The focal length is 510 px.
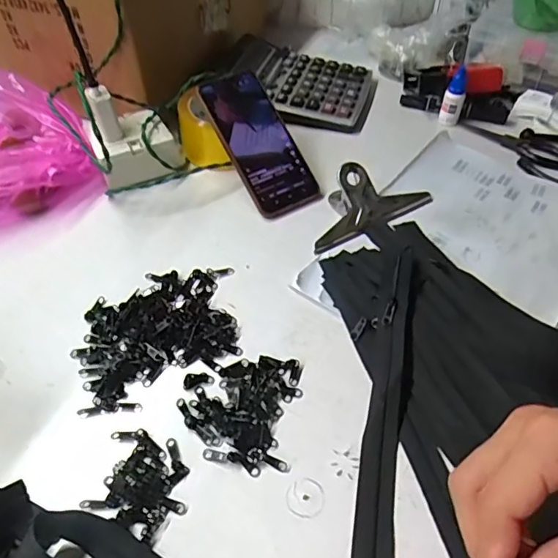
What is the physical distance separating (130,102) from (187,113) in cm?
7.9

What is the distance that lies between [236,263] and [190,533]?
0.245m

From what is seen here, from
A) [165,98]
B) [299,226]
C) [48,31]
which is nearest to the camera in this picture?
[299,226]

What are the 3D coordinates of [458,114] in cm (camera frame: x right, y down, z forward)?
(22.8, -20.8, 64.5)

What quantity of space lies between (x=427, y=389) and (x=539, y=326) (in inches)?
4.70

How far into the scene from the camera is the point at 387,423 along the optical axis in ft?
1.231

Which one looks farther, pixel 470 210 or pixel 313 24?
pixel 313 24

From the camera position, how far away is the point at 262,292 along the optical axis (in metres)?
0.474

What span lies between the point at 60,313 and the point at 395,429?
0.997 feet

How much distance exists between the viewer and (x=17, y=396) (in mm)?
400

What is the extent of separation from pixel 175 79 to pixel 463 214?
0.439 metres

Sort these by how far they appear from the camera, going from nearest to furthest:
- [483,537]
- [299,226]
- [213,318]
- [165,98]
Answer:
1. [483,537]
2. [213,318]
3. [299,226]
4. [165,98]

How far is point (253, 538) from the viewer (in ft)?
1.076

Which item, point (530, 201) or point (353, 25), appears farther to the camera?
point (353, 25)

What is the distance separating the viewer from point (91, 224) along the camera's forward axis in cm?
54.3

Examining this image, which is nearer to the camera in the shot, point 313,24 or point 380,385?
point 380,385

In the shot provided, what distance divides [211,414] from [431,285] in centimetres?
22.0

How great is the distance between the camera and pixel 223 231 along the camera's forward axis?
0.520m

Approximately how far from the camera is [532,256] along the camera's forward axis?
49.5 cm

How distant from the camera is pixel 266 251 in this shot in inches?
20.13

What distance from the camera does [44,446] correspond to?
371 millimetres

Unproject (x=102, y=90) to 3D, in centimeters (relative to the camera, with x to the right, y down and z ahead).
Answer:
(-18.6, -19.9, 53.8)

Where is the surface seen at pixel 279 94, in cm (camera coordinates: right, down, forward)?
(0.0, -24.3, 66.8)
